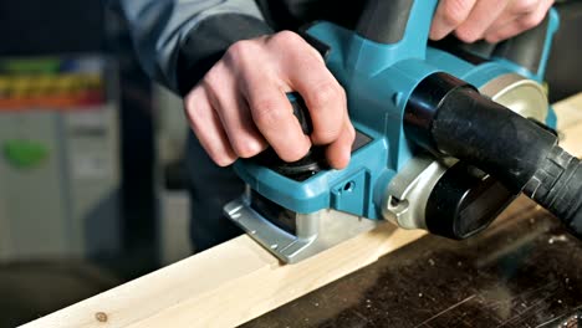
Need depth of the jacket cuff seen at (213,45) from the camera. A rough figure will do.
about 853 mm
